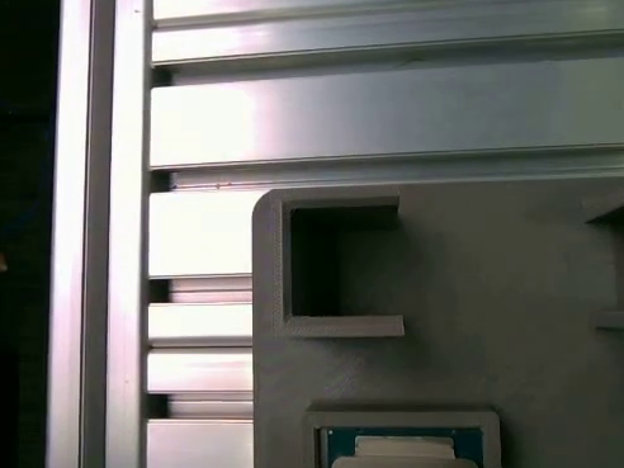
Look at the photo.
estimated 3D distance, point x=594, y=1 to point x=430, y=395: 0.146 m
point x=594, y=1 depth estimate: 0.174 m
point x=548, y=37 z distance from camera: 0.175 m
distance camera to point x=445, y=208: 0.168 m
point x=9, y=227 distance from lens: 1.139 m
